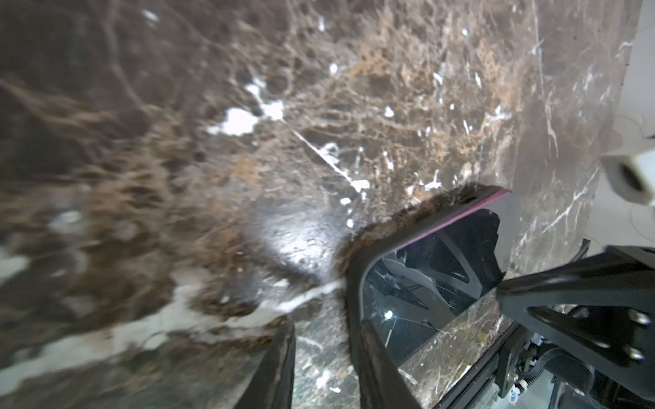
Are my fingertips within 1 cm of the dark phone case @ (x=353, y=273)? No
